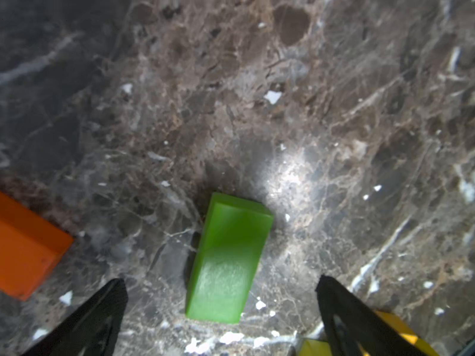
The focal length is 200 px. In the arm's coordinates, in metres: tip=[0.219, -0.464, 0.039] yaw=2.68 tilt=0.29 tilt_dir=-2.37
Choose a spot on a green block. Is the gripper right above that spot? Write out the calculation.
Green block: at (230, 262)
Going straight down, the gripper lands at: (218, 280)
Error right in the image ≈ 0.005 m
Error up in the image ≈ 0.009 m
Image right, in the arm's axes = (cos(yaw), sin(yaw)) = (cos(2.68), sin(2.68)) = (-0.895, 0.445)
Image up, in the arm's axes = (-sin(yaw), cos(yaw)) = (-0.445, -0.895)
Move = error right × image right + error up × image up = 0.005 × (-0.895, 0.445) + 0.009 × (-0.445, -0.895) = (-0.008, -0.006) m
Goal = tip + move = (0.219, -0.464) + (-0.008, -0.006) = (0.211, -0.470) m
Distance to move = √((-0.008)² + (-0.006)²) = 0.010 m
Lined up (within 0.02 m)? 0.010 < 0.02, so yes
